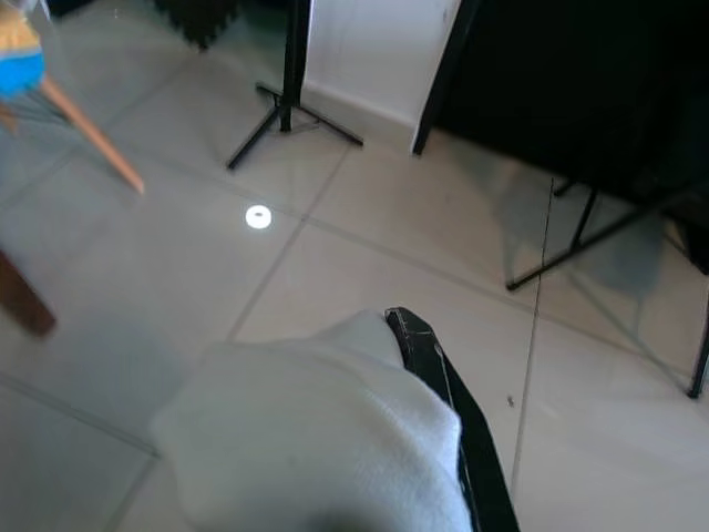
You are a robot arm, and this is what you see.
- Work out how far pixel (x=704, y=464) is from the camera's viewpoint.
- Approximately 33.9 inches
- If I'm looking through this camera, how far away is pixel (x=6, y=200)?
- Approximately 37.0 inches
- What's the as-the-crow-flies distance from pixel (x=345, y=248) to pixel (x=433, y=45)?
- Approximately 20.1 inches
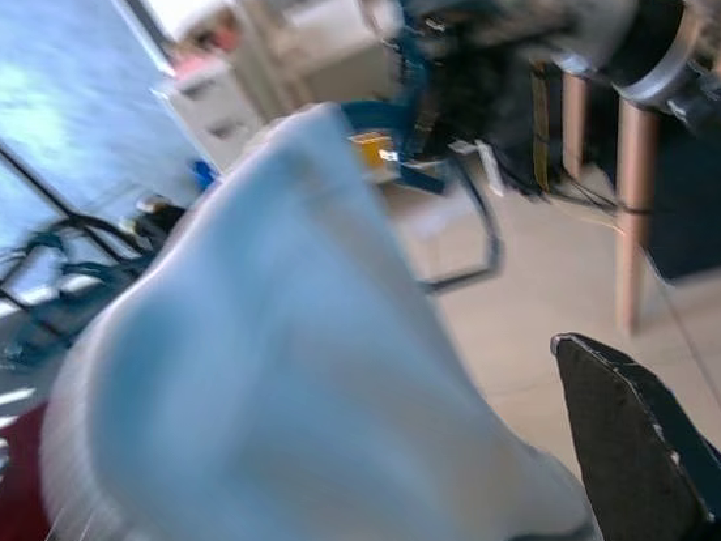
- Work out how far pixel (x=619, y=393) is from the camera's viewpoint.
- Approximately 3.3 inches
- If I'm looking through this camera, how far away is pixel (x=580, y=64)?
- Approximately 13.8 inches
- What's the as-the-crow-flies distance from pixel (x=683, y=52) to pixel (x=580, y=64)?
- Approximately 2.6 inches
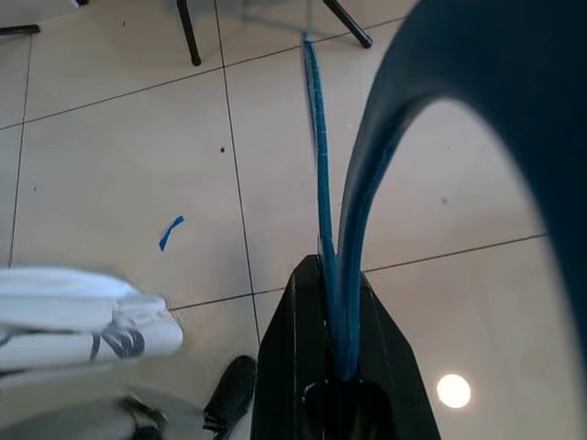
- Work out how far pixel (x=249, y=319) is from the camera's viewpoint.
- Approximately 28.4 inches
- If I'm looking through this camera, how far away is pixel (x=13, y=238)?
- Approximately 34.9 inches
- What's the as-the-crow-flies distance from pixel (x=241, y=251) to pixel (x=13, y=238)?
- Approximately 22.8 inches
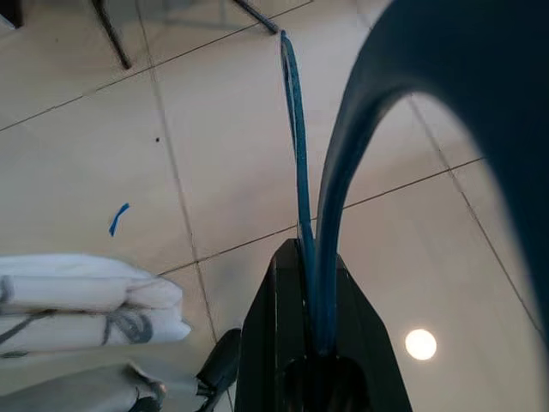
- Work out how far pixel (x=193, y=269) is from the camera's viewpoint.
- Approximately 30.1 inches
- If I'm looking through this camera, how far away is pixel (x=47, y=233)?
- Approximately 33.8 inches
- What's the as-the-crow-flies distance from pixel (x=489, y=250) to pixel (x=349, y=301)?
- Approximately 28.1 inches
